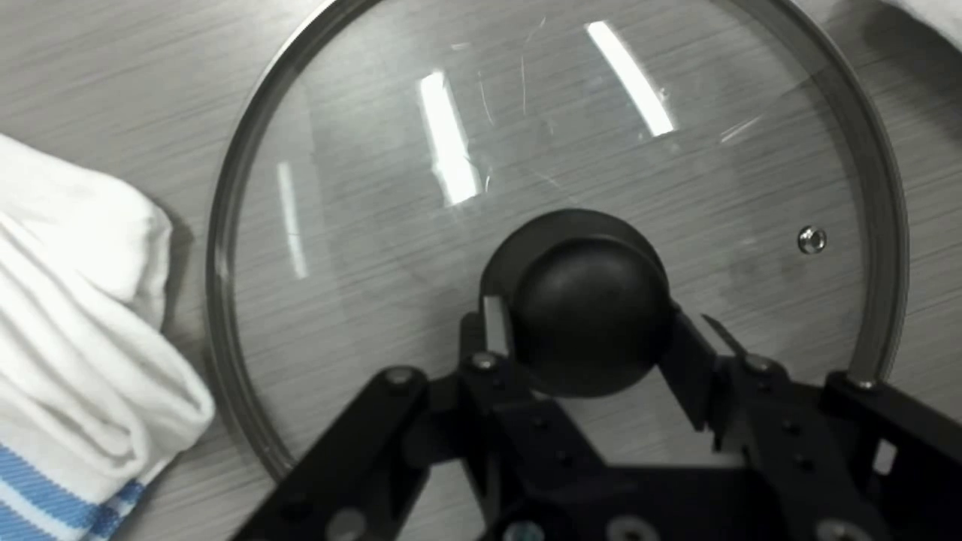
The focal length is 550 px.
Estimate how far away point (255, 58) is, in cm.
19.3
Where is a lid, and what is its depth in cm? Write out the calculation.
Position in the image: (452, 117)
Edges: (207, 255), (886, 142)
Size in pixels = sqrt((886 - 207)**2 + (255 - 142)**2) = 688 px
Actual size ~ 24.7 cm
Depth = focal length * actual size / size in pixels = 550 * 24.7 / 688 = 19.7 cm
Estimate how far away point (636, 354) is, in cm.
15.7
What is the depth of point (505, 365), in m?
0.12
